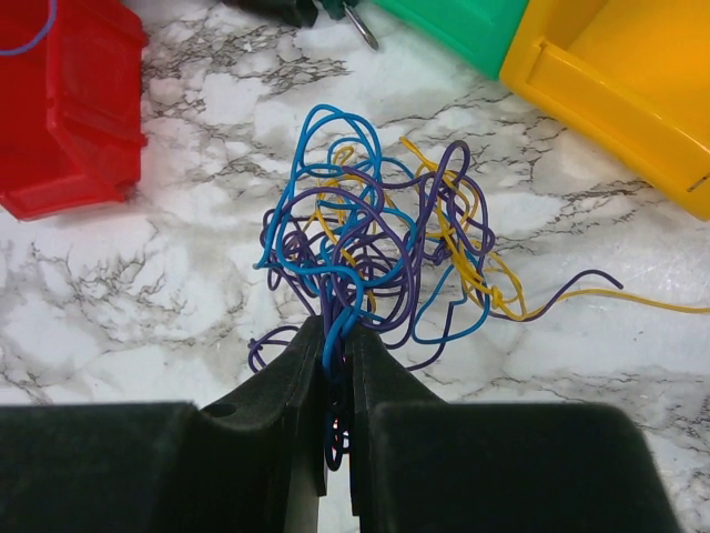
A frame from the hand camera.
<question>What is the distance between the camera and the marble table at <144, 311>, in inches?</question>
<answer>I'd estimate 13.6 in.</answer>
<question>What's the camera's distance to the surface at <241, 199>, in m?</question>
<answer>Maybe 0.318 m.</answer>
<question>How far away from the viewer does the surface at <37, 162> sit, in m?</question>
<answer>Close to 0.375 m.</answer>
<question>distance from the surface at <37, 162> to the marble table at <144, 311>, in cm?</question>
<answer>It's about 17.0 cm.</answer>
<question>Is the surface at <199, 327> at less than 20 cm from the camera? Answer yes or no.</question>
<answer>No.</answer>
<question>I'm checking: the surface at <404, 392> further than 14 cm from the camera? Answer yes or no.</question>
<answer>No.</answer>
